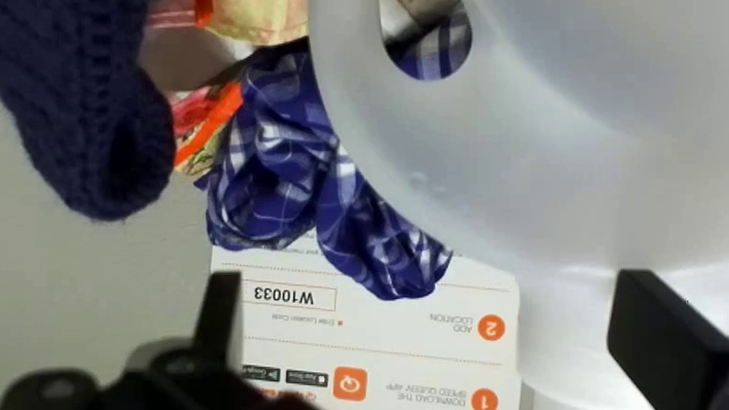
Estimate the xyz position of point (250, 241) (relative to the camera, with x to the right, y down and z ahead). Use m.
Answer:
(-0.074, 0.024, 0.436)

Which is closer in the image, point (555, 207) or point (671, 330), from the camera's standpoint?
point (671, 330)

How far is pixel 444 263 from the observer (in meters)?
0.474

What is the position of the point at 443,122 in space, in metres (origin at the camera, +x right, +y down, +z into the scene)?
(0.021, -0.022, 0.187)

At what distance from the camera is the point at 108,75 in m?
0.218

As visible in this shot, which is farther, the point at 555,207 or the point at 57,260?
the point at 57,260

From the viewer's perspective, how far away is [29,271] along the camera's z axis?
88.9cm

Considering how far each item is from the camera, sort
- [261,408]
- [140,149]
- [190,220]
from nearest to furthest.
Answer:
[261,408], [140,149], [190,220]

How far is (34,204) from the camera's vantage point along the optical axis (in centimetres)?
88.0

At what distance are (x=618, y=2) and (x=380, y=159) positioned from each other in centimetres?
6.9

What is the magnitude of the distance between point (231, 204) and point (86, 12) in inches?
8.51

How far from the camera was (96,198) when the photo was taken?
243mm

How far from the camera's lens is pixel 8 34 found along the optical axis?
0.723ft

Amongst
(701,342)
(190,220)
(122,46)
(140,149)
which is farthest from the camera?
(190,220)

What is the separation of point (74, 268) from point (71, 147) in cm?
73.1

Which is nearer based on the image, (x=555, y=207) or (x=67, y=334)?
(x=555, y=207)

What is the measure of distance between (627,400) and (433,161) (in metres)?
0.081

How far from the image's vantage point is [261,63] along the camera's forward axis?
321 mm

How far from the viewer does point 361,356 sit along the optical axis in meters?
0.878

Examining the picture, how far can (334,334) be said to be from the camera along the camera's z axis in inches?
34.41

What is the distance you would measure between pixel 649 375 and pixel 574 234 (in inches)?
1.60

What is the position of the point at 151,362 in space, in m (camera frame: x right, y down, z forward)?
(-0.036, 0.027, 0.112)

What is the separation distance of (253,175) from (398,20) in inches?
5.67
